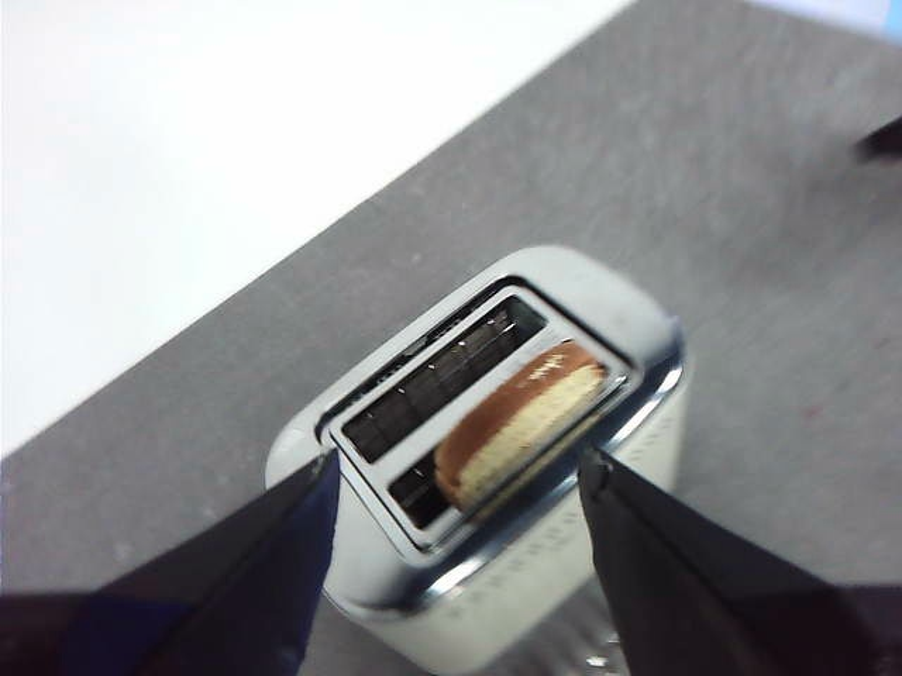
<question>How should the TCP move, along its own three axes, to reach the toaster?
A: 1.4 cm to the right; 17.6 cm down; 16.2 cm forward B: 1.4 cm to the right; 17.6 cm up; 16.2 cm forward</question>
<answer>A</answer>
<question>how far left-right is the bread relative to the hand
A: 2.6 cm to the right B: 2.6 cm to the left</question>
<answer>A</answer>
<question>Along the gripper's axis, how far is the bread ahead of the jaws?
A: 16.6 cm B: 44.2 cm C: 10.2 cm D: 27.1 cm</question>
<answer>A</answer>
